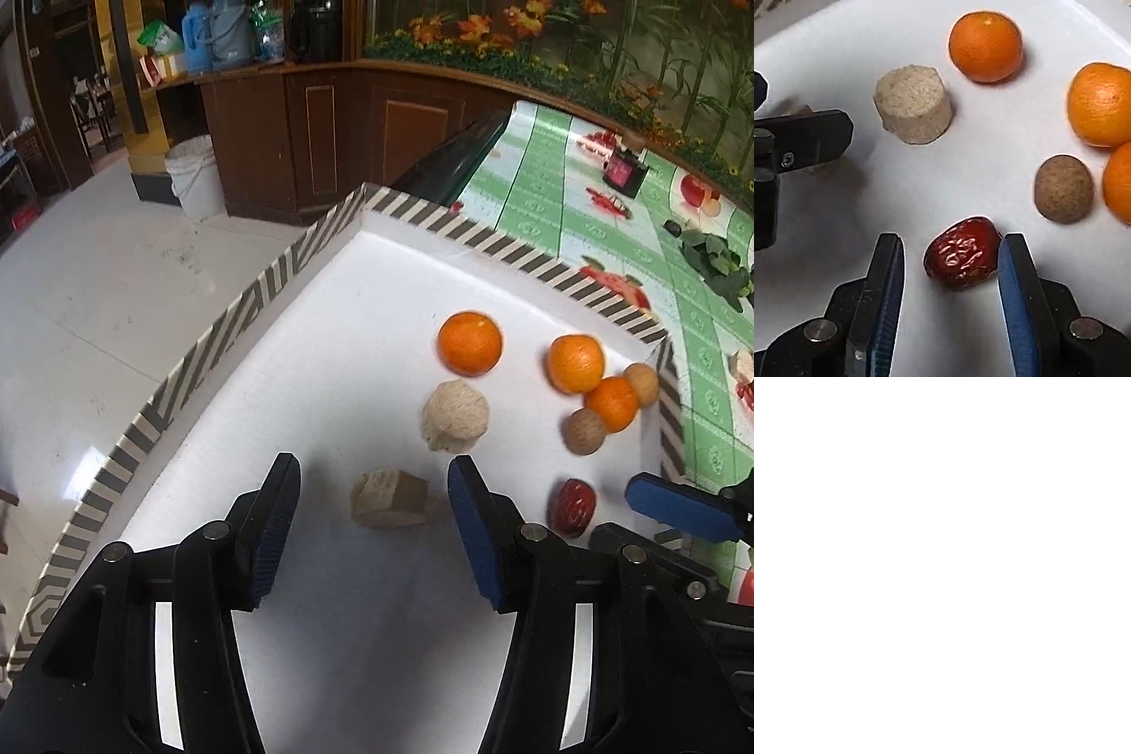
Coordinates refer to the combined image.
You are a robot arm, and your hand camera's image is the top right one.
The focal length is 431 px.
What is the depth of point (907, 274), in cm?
15.0
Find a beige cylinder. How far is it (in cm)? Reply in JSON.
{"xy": [914, 105], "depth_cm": 16.9}
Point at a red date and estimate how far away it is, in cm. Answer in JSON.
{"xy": [963, 262], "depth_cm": 13.4}
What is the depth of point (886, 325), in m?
0.088
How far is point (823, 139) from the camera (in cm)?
14.9
